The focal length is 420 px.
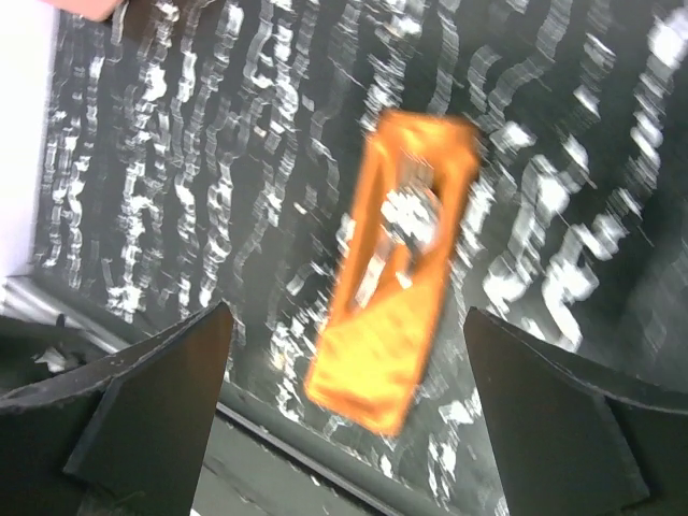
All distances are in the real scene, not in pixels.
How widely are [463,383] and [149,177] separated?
0.413 m

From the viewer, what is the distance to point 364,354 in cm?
34.0

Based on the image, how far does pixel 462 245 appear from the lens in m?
0.318

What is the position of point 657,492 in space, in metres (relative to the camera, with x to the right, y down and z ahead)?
(0.045, 0.033, 0.060)

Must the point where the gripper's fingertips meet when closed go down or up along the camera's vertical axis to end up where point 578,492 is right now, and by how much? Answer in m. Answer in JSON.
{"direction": "down", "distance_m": 0.023}

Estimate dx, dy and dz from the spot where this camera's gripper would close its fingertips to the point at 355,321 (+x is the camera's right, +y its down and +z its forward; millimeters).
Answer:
(7, 29, 195)

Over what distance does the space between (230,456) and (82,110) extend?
0.486 meters

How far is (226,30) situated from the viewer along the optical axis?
427 mm

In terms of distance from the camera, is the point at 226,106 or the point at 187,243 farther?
the point at 187,243

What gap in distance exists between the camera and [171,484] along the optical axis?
104 millimetres

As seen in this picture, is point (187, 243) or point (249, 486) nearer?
point (249, 486)

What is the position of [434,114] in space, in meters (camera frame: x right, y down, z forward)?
(0.067, -0.114, 0.324)

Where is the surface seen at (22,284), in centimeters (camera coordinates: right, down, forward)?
(-51.5, 3.4, 65.7)

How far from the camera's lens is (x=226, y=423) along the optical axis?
447mm

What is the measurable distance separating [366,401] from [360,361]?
0.032 meters

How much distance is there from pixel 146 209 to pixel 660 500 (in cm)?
53.3

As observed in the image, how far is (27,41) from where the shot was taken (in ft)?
1.947

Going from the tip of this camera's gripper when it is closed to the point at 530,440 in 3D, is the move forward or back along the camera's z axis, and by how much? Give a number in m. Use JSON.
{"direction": "back", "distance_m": 0.053}

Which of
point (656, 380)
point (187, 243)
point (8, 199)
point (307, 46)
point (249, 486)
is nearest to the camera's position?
point (656, 380)

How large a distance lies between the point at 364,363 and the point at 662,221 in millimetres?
226

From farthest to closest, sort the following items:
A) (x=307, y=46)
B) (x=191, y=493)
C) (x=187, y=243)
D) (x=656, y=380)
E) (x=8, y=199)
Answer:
(x=8, y=199) > (x=187, y=243) > (x=307, y=46) > (x=656, y=380) > (x=191, y=493)

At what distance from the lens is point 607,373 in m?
0.087

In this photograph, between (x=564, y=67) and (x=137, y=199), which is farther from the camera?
(x=137, y=199)

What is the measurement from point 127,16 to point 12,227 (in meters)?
0.393

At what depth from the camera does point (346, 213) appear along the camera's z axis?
1.201 ft

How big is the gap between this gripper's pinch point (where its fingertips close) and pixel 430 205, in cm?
17.5

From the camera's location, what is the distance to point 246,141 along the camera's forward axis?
0.418 metres
